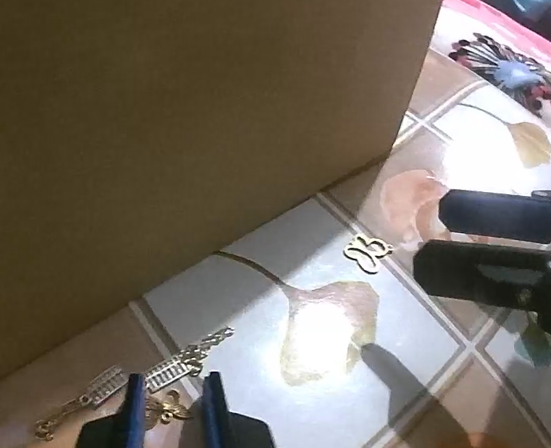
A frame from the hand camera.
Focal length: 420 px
Prompt: Report the depth value at the spot at pixel 390,79.
Response: 16.8 cm.

Prompt: Quick one: the spot at pixel 329,359 or the spot at pixel 190,447, which is farther out from the camera?
Response: The spot at pixel 329,359.

Prompt: How far into the scene is the spot at pixel 528,269, counting from the camera?
Response: 10.9 cm.

Prompt: How far is the spot at pixel 236,79 from me, looking through this camera?
Response: 10.2 cm.

Prompt: Given 5 cm, is the spot at pixel 78,321 nearer the camera than that? Yes or no?
Response: No.

Prompt: Let me know whether the spot at pixel 288,134 is farther from the camera than 20 cm. Yes or no?
Response: No.

Prompt: how far between the spot at pixel 390,79 and the spot at pixel 528,269
Response: 9.6 cm.

